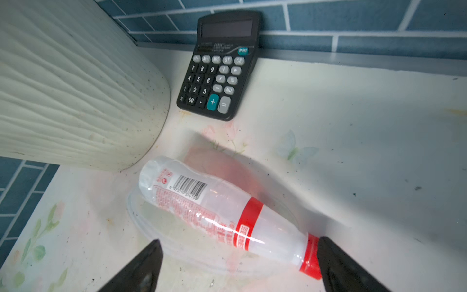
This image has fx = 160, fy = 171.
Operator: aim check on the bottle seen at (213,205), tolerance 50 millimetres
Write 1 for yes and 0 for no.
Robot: 1
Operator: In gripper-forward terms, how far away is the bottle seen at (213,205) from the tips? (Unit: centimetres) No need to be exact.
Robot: 6 centimetres.
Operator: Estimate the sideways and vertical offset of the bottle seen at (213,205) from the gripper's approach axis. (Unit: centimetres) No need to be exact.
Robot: Left by 2 centimetres / down by 3 centimetres.
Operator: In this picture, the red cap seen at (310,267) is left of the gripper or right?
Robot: Right.
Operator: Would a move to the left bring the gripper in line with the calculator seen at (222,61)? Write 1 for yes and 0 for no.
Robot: 1
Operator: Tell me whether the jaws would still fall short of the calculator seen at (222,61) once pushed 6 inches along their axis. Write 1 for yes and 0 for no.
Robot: 1
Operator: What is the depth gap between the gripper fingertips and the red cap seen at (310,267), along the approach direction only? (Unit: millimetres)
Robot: 16 millimetres.
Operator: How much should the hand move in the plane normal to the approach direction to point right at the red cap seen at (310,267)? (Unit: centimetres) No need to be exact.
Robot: Right by 6 centimetres / down by 5 centimetres.
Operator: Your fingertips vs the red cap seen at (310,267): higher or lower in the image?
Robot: Higher.
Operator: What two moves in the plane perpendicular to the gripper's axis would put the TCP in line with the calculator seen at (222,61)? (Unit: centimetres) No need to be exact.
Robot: Left by 2 centimetres / up by 9 centimetres.
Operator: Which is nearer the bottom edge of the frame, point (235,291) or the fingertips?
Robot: Point (235,291).
